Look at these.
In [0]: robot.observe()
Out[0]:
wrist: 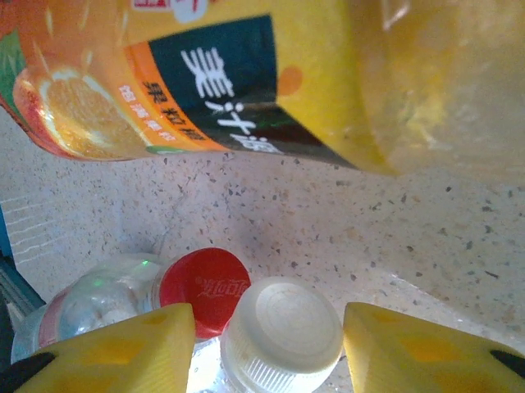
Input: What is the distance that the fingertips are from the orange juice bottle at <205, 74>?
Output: 7.0cm
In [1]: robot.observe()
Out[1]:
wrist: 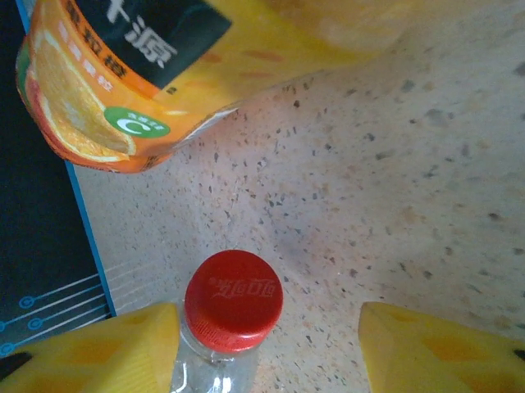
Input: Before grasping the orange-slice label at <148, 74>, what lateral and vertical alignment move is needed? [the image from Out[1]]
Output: left 2.3cm and up 6.7cm
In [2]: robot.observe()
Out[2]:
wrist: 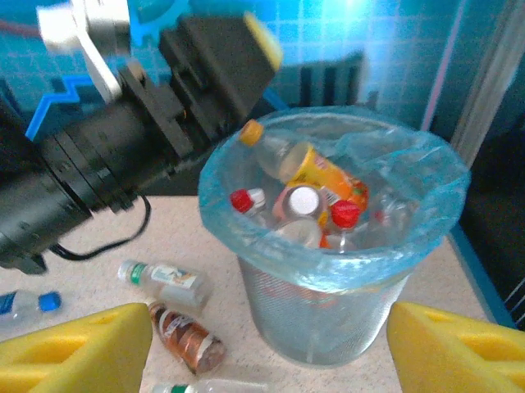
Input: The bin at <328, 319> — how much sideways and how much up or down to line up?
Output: right 6.9cm and down 20.3cm
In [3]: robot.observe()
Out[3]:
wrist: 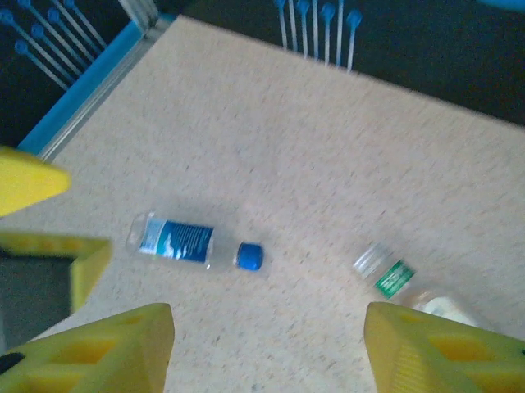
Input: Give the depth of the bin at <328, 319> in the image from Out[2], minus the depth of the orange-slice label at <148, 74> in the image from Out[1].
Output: 29.2cm
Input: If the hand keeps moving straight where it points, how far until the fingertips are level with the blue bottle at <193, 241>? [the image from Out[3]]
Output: 22.9cm
